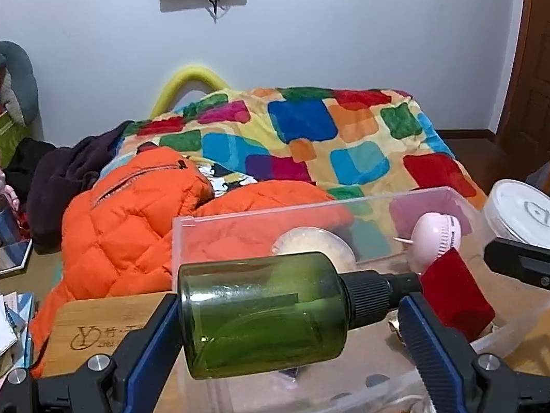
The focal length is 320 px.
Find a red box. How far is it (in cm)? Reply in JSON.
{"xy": [458, 293], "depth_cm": 22.3}
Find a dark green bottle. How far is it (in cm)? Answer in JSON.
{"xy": [263, 313], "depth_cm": 9.6}
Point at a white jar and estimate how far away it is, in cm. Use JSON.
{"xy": [530, 215], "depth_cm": 13.9}
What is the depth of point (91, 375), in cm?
6.1
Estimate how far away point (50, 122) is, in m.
1.29
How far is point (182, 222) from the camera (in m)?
0.22
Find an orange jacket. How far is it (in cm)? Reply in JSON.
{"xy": [123, 231], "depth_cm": 31.9}
